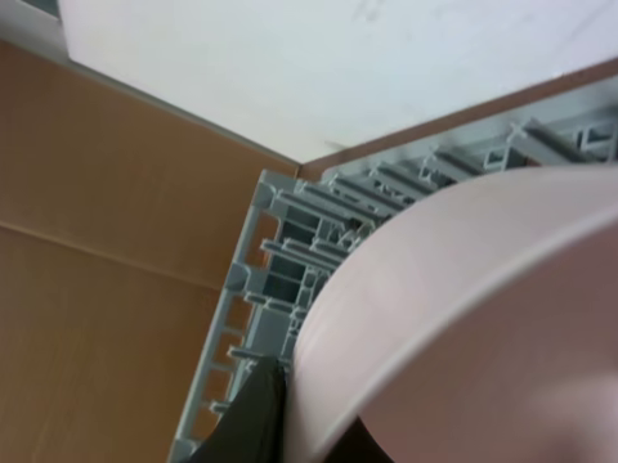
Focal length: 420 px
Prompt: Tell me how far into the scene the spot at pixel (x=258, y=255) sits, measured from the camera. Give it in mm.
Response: about 463 mm

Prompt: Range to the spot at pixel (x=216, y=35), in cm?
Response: about 37.0 cm

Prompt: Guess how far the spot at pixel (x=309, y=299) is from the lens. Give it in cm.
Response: about 45.0 cm

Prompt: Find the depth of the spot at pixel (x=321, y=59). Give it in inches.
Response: about 14.1 in

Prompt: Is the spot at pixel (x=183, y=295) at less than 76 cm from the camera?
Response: yes

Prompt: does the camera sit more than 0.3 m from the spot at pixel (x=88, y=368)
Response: yes

